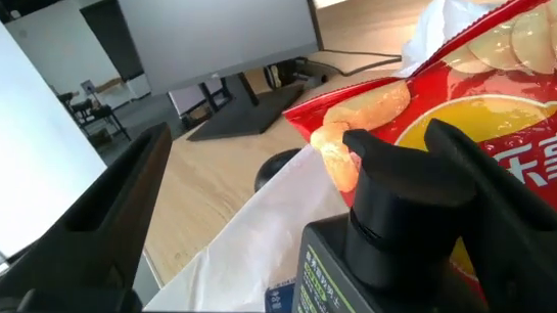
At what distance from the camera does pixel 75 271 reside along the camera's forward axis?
0.067 m

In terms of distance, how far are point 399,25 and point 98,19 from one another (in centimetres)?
345.0

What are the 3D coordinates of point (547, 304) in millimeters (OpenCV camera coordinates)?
(54, 29, 67)

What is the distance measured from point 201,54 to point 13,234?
2622 millimetres

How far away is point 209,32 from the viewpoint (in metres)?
0.627

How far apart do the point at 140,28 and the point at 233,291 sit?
679mm

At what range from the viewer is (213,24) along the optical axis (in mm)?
612

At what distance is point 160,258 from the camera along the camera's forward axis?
0.402 m

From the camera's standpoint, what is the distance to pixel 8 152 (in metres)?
2.367

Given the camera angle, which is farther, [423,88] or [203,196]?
[203,196]

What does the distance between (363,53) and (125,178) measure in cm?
57.7

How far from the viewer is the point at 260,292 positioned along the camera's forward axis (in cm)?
23.0

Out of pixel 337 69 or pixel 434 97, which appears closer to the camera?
pixel 434 97

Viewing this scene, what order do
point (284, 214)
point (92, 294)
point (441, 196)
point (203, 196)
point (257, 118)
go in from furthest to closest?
1. point (257, 118)
2. point (203, 196)
3. point (284, 214)
4. point (441, 196)
5. point (92, 294)

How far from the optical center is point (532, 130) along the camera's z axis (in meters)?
0.144

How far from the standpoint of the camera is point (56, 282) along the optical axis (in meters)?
0.065

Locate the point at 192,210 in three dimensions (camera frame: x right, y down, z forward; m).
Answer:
(-0.119, 0.075, 0.468)
